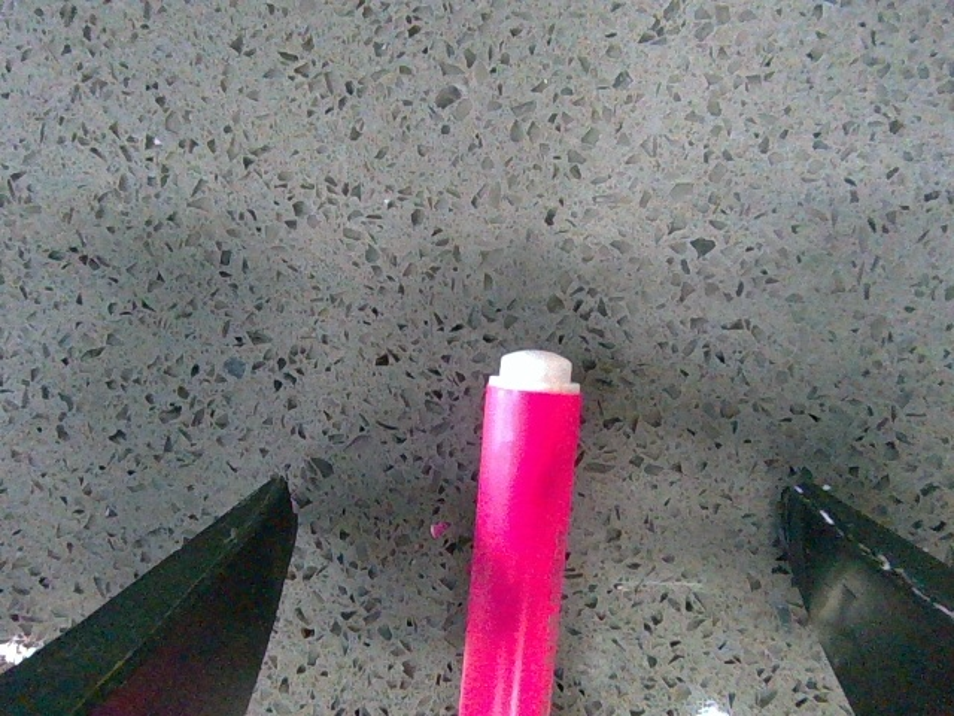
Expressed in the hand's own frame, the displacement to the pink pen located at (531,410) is zero centimetres to the right, two centimetres up and zero centimetres back.
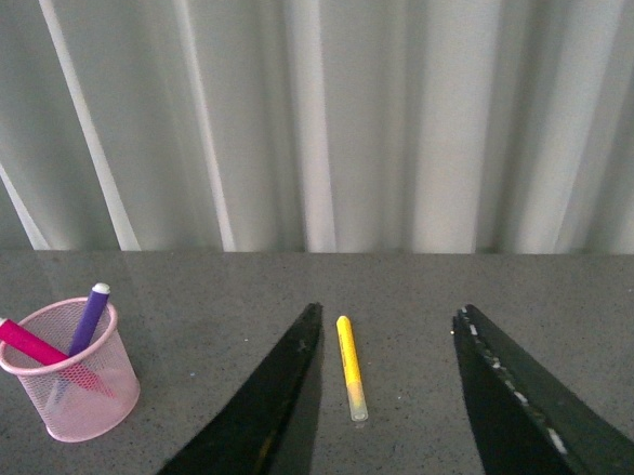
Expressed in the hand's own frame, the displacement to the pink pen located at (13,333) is twenty-seven centimetres to the left, eighteen centimetres down and seventeen centimetres forward.
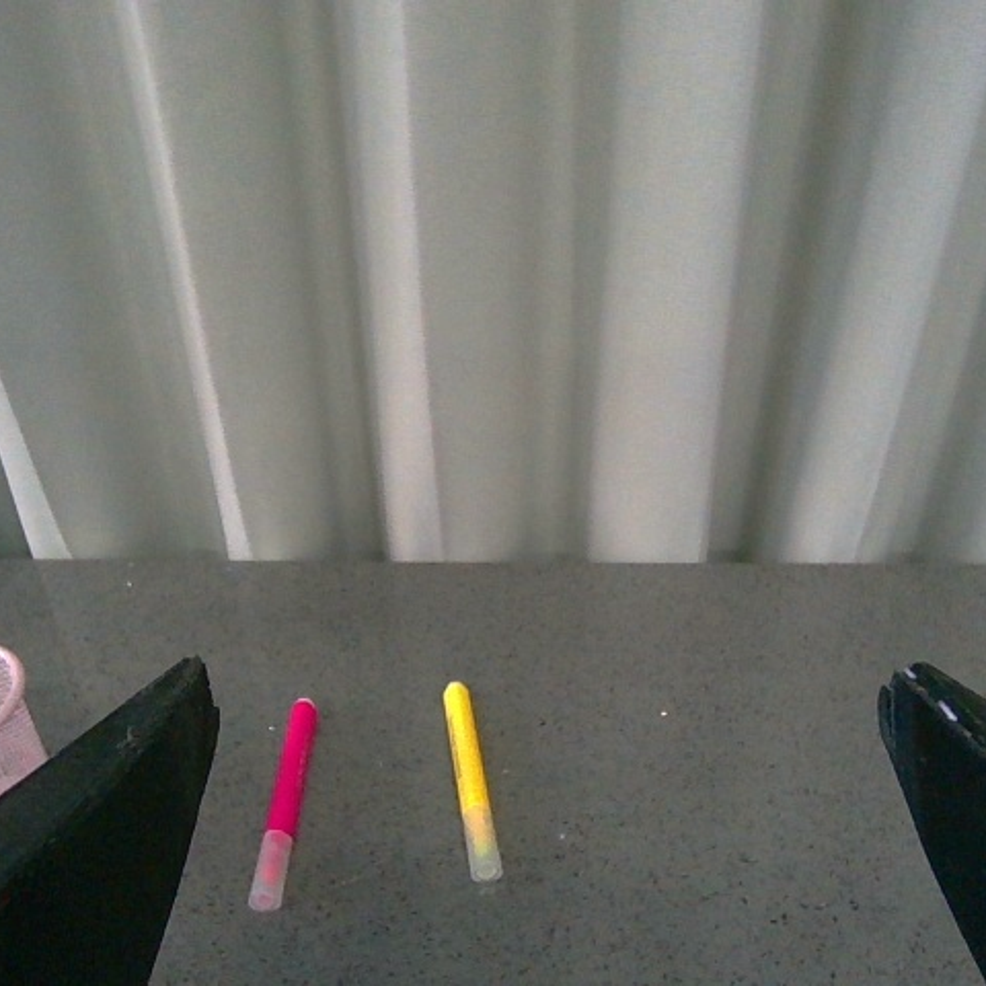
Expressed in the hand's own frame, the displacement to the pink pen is eleven centimetres to the left, twenty-eight centimetres down and twenty-two centimetres forward.
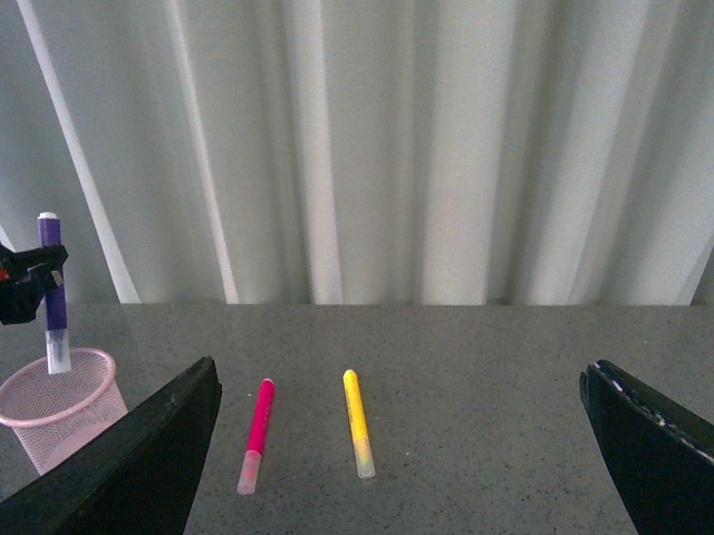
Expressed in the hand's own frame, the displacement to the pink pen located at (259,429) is eleven centimetres to the left, twenty-eight centimetres down and twenty-two centimetres forward.
